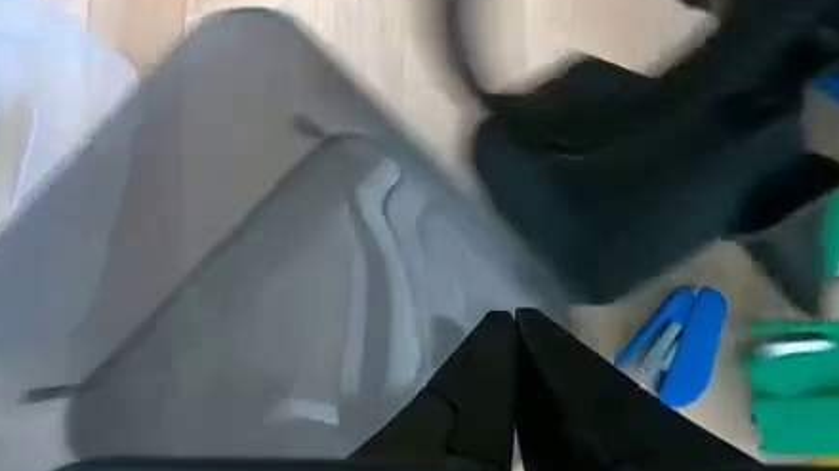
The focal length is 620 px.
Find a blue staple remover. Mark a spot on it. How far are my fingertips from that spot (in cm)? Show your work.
Where the fingertips would meet: at (509, 337), depth ≈ 11.0 cm
Blue staple remover: at (668, 357), depth ≈ 19.4 cm
Forward = object depth - fingertip depth = 19.4 - 11.0 = 8.4 cm
Right of the fingertips ≈ 5.8 cm
Down from the fingertips ≈ 2.1 cm
Total distance = sqrt(forward^2 + right^2 + down^2) = sqrt(8.4^2 + 5.8^2 + 2.1^2) = 10.4 cm
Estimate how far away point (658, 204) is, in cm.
11.4
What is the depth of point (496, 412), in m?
0.068
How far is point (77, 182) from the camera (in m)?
0.258
